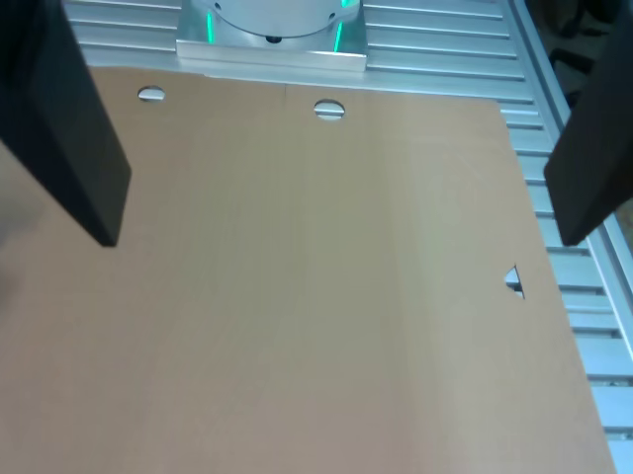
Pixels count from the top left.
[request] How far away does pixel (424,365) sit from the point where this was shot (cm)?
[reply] The depth is 43.7 centimetres.
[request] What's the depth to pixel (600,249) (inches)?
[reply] I'd estimate 20.8 inches.
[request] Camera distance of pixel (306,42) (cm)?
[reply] Looks like 64.4 centimetres.
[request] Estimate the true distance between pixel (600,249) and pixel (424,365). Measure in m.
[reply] ~0.206 metres
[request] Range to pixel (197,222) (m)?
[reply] About 0.496 metres.
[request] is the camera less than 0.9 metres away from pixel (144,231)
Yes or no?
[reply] Yes
